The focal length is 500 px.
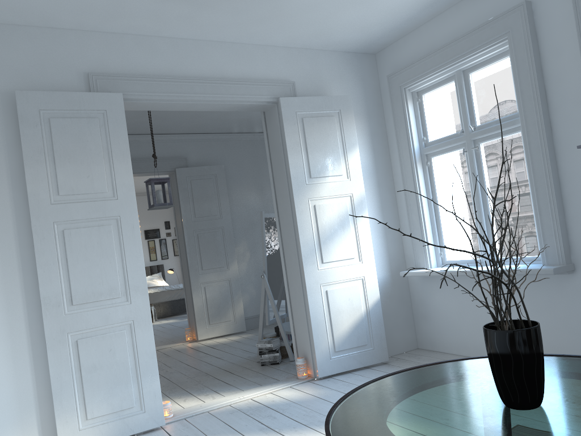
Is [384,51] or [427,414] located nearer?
[427,414]

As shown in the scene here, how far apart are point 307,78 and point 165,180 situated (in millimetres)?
1983

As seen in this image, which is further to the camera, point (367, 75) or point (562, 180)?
point (367, 75)

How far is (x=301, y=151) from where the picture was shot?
165 inches

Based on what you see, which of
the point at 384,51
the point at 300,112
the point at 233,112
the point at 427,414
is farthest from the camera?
the point at 233,112

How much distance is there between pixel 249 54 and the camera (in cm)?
414

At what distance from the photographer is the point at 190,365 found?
5347mm

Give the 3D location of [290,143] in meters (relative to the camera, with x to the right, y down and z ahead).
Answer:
(0.00, -0.69, 4.17)

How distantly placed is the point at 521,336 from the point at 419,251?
2899 millimetres

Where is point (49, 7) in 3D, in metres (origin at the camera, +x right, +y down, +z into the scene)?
(-1.51, -1.38, 3.16)

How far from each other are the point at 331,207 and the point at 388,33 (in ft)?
5.21

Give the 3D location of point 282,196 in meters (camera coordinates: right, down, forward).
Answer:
(-0.07, -0.27, 4.31)

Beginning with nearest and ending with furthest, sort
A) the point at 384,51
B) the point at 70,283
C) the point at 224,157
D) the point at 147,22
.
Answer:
the point at 70,283, the point at 147,22, the point at 384,51, the point at 224,157

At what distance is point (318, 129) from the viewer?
4.27m

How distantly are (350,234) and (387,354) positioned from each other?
1081 mm

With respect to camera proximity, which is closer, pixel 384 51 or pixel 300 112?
pixel 300 112

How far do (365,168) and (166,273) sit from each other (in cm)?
867

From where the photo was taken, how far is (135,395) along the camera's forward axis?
3.39m

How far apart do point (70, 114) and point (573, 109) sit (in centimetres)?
329

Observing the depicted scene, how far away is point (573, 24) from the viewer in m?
3.17

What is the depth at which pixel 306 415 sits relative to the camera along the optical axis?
10.9ft

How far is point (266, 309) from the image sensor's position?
5023mm

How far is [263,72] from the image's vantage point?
4.19 meters
